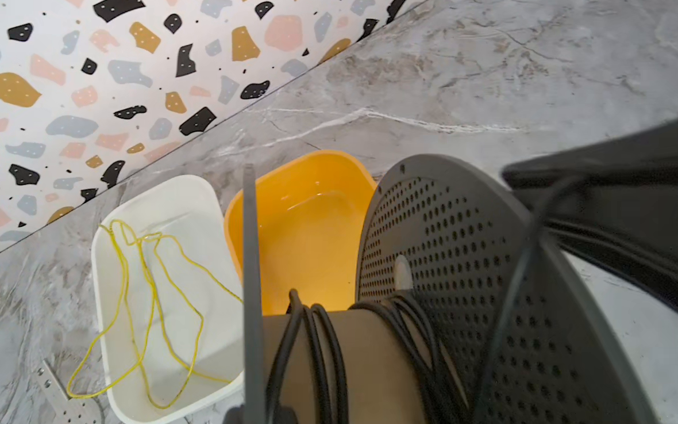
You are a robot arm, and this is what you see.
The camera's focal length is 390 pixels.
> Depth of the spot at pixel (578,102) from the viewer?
50.3 cm
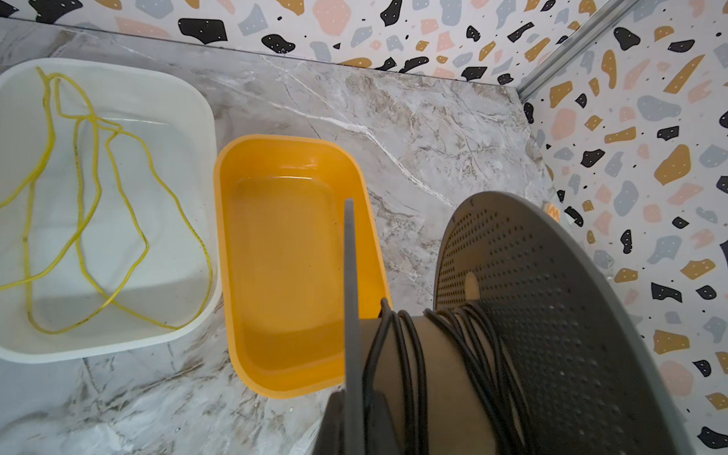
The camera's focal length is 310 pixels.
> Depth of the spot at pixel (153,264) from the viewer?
30.7 cm
